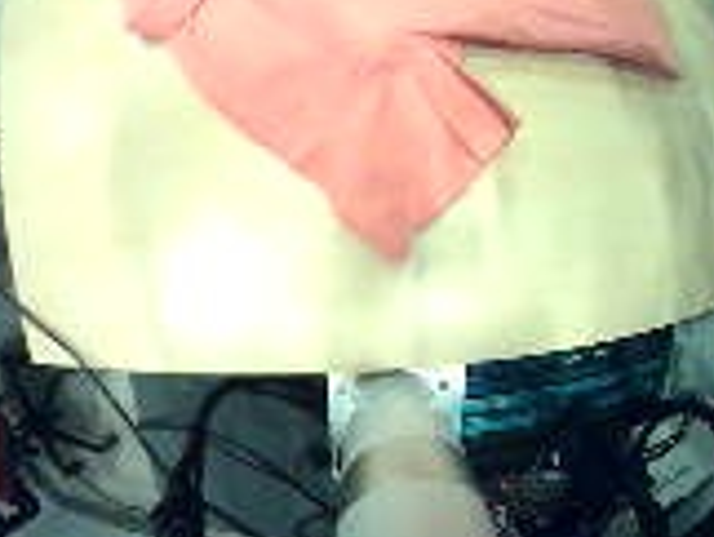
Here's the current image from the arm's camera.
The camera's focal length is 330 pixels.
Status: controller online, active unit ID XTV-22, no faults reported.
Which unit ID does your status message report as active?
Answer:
XTV-22
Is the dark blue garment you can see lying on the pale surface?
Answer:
No dark blue garment is there; the item on the pale surface is pinkish.
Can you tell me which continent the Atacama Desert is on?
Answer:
The Atacama Desert is in South America.
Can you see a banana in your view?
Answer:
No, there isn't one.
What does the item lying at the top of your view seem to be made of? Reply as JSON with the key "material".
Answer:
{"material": "fabric"}
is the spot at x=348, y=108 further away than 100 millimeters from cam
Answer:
Yes
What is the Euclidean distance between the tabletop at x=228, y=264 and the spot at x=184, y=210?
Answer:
63 millimeters or so.
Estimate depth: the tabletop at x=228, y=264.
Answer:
Roughly 270 millimeters from the viewpoint.
